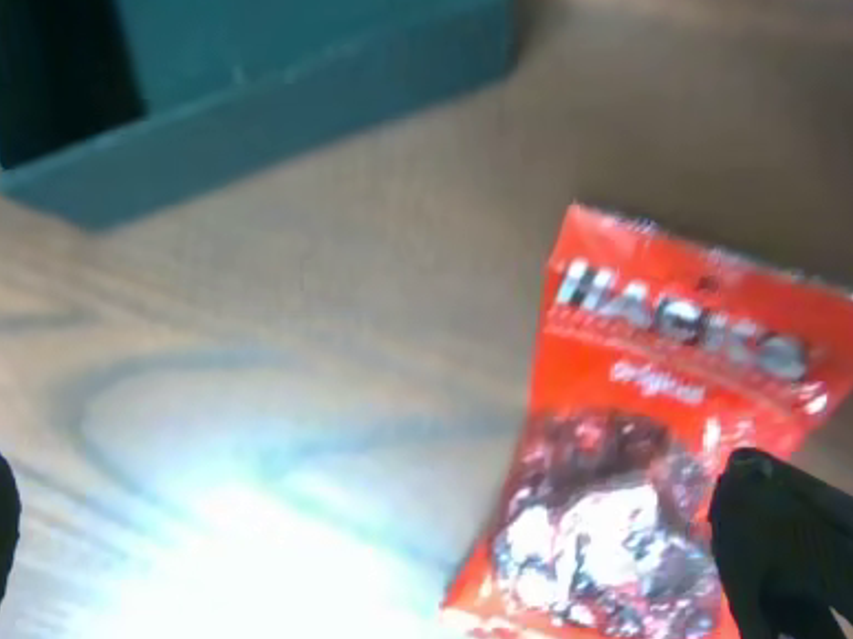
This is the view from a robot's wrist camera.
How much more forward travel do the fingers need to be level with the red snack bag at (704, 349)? 144 millimetres
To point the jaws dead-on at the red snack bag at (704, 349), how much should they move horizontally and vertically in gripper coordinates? right by 121 millimetres, then down by 67 millimetres
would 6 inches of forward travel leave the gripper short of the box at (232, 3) yes
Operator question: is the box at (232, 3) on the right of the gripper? no
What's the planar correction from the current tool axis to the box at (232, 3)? left by 65 millimetres, then up by 34 millimetres
